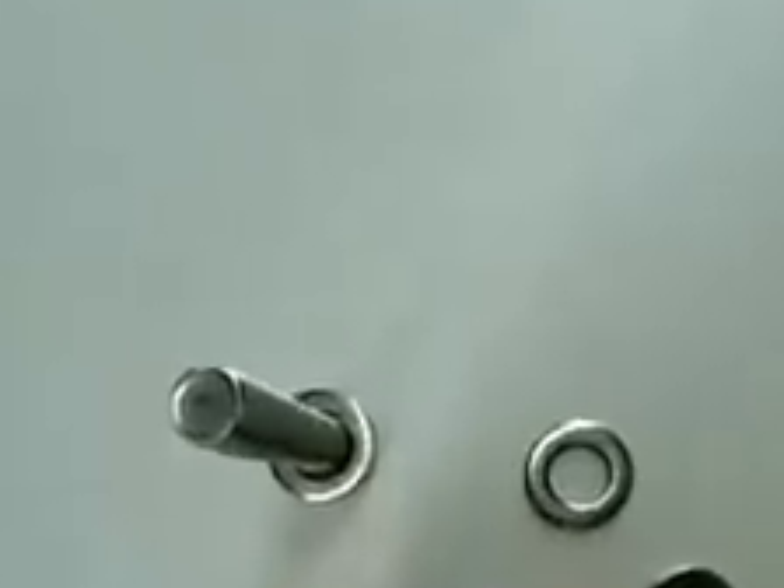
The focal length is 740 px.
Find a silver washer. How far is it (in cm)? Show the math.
Position in the image: (579, 435)
Edges: (579, 421), (579, 530)
Apparent size = 530 - 421 = 109 px
Physical size ≈ 2.0 cm
Depth = focal length × physical size / apparent size = 740 × 2.0 / 109 = 13.6 cm
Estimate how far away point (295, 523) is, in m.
0.133
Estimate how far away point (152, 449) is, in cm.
13.7
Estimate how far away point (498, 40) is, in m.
0.156
